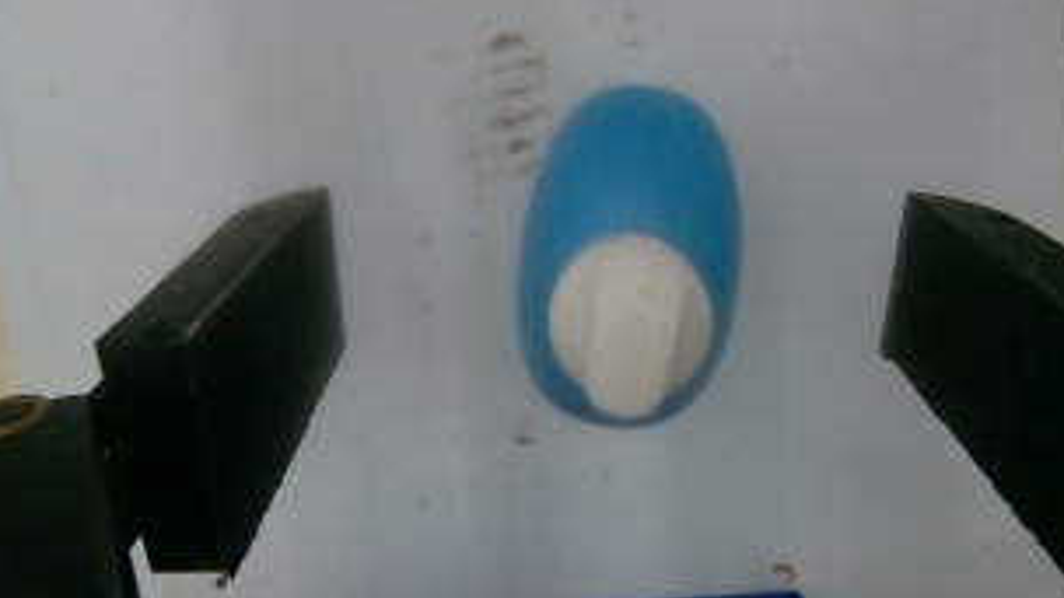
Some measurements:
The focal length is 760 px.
From the viewpoint of this photo, the white cap is 14.3 centimeters away.
The white cap measures 3.1 centimeters across.
The photo places the bottle at a depth of 15.3 centimeters.
The direct distance between the white cap at (631, 323) and the bottle at (628, 246) works out to 1.7 centimeters.
